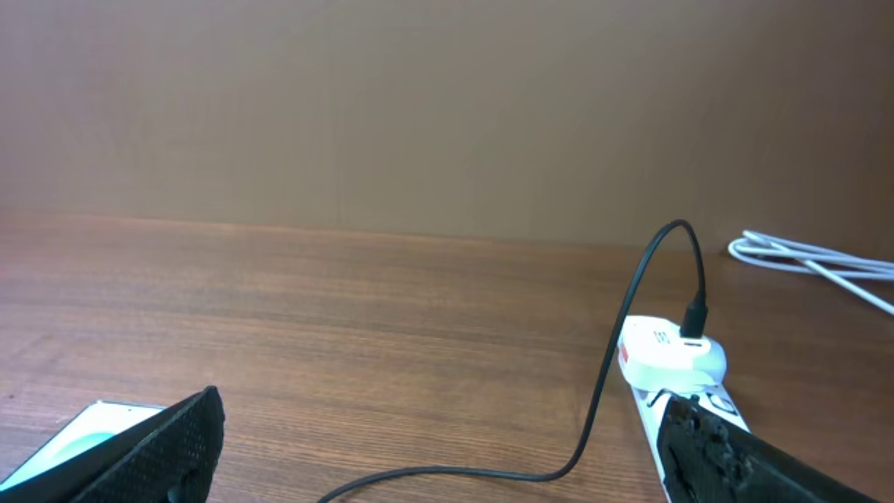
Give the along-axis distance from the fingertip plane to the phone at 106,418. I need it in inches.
~6.7 inches
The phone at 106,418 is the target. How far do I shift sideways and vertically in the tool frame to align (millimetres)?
244 millimetres left, 174 millimetres down
